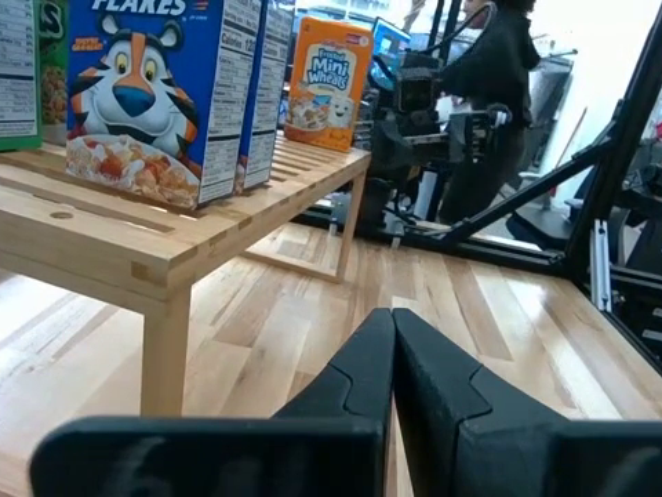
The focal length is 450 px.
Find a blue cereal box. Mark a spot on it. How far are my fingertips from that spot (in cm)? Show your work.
Where the fingertips would meet: at (396, 329), depth ≈ 11.0 cm
Blue cereal box: at (160, 50), depth ≈ 19.5 cm
Forward = object depth − fingertip depth = 19.5 − 11.0 = 8.5 cm
Right of the fingertips ≈ -9.5 cm
Down from the fingertips ≈ -10.8 cm
Distance = √(forward² + right² + down²) = √(8.5² + (-9.5)² + (-10.8)²) = 16.7 cm
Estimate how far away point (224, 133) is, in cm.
22.0
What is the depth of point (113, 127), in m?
0.210
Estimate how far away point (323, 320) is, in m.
0.479
